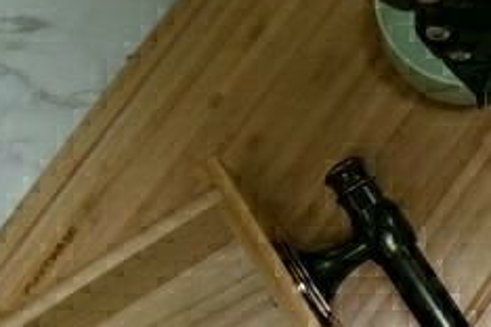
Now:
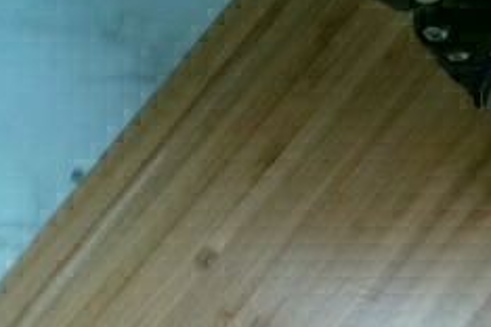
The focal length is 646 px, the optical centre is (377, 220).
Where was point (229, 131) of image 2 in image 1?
[228, 18]
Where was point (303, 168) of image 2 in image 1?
[277, 40]
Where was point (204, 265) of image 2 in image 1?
[214, 105]
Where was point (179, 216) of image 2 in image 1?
[197, 75]
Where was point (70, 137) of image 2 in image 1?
[123, 32]
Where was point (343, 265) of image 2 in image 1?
[305, 101]
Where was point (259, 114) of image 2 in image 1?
[247, 6]
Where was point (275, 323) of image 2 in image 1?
[262, 140]
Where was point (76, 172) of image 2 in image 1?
[128, 55]
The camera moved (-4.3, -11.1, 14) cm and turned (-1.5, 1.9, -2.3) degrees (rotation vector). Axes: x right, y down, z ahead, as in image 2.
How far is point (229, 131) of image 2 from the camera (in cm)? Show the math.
In image 1: (228, 18)
Lens distortion: small
Without the rotation = (228, 18) rotated by (1.5, -1.9, 2.3) degrees = (213, -9)
Shift in y = -9 - 131 = -140 px
Pixels from centre = -9 - 220 = -229 px
Depth = (focal length * move down - pixels from centre * move ahead) / shift = (646 * (-11.1) - (-229) * 14) / (-140) = (-7170.6 - (-3206)) / (-140) = -3964.6 / (-140) = 28.3 cm
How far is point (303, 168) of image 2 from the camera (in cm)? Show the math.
In image 1: (277, 40)
Lens distortion: small
Without the rotation = (277, 40) rotated by (1.5, -1.9, 2.3) degrees = (262, 16)
Shift in y = 16 - 168 = -152 px
Pixels from centre = 16 - 220 = -204 px
Depth = (focal length * move down - pixels from centre * move ahead) / shift = (646 * (-11.1) - (-204) * 14) / (-152) = (-7170.6 - (-2856)) / (-152) = -4314.6 / (-152) = 28.4 cm
